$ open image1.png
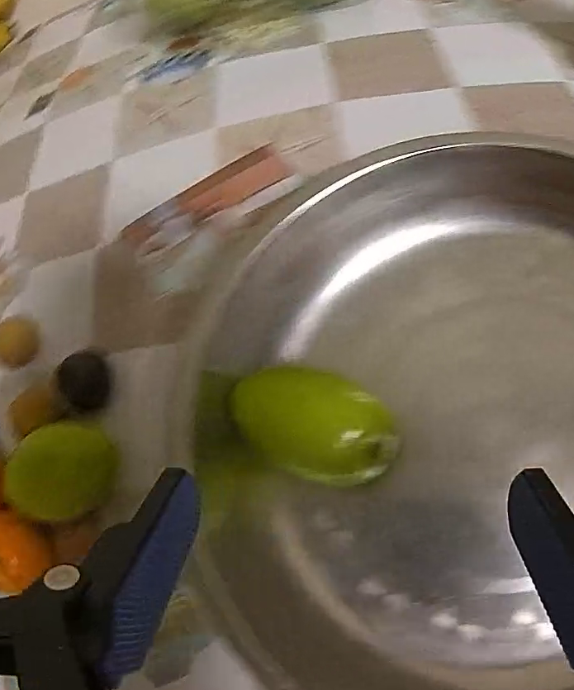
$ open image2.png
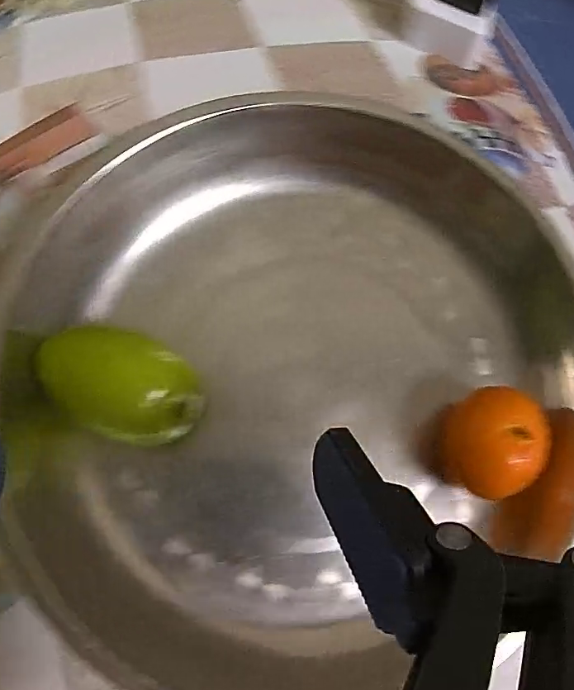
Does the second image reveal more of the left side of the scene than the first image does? No
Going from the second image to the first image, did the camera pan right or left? Left
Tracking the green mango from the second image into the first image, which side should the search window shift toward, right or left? Right
